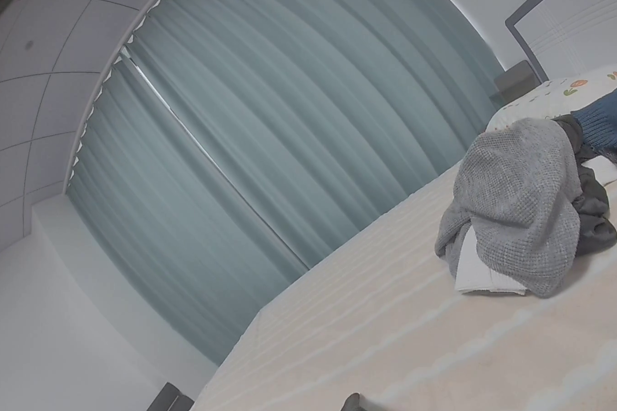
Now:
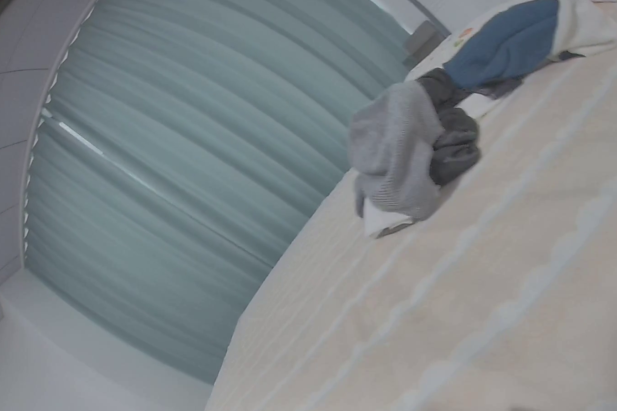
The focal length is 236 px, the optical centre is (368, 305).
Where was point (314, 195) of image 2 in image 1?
[370, 209]
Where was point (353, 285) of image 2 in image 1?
[426, 348]
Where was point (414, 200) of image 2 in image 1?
[550, 275]
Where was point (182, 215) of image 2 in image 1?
[233, 191]
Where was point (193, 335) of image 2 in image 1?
[210, 310]
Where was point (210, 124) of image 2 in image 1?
[284, 110]
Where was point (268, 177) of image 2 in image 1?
[329, 178]
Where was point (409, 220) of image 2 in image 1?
[522, 291]
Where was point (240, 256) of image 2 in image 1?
[279, 249]
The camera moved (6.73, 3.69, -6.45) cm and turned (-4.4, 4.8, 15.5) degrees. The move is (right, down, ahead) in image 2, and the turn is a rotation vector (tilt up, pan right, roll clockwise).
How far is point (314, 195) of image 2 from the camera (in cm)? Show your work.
Match in image 1: (370, 209)
Lens distortion: too large to triangulate
Depth by eye ≈ 133.2 cm
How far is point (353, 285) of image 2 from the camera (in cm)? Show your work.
Match in image 1: (426, 348)
Lens distortion: small
With the camera's turn undone = (426, 348) rotated by (4.4, -4.8, -15.5) degrees = (412, 315)
Shift in x = 412 - 353 = 59 px
Pixels from centre = 412 - 368 = 44 px
Depth = (focal length × move right - pixels from centre × move ahead) / shift = (236 × 6.73 - 44 × (-6.45)) / 59 = (1588.28 - (-283.8)) / 59 = 1872.08 / 59 = 31.7 cm
